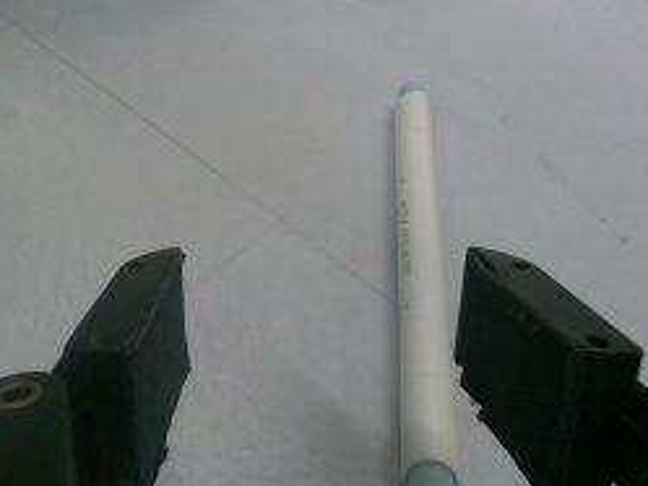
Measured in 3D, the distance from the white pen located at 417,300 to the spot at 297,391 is 4.0 centimeters.
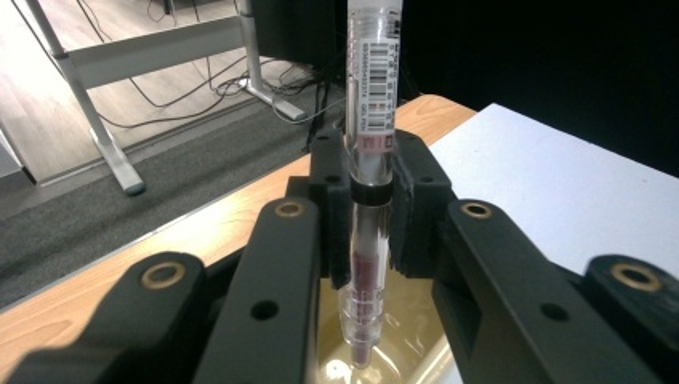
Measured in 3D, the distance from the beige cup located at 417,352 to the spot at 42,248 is 126.5 centimeters.
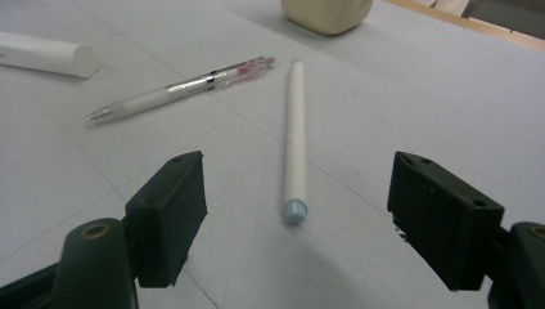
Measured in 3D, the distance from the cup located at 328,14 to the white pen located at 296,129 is 15.4 centimeters.
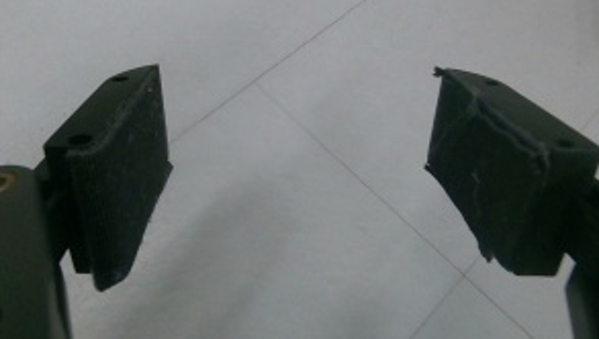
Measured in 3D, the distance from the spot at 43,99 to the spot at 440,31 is 15.0 centimeters.
